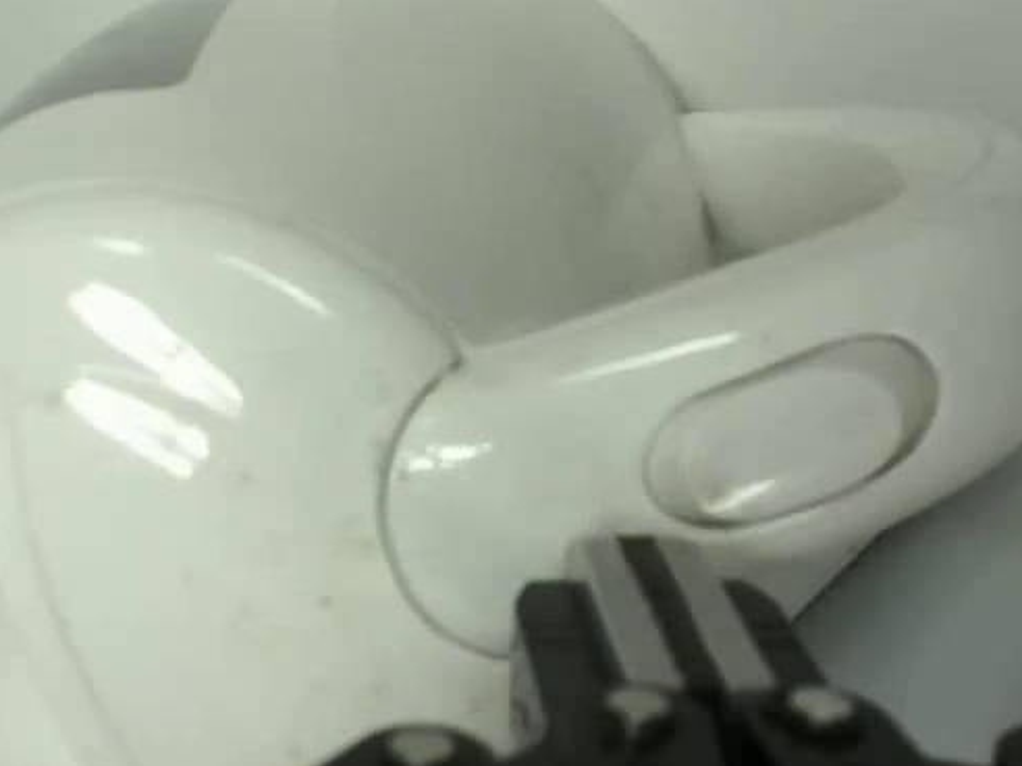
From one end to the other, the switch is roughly 36mm.
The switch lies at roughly 178mm from the camera.
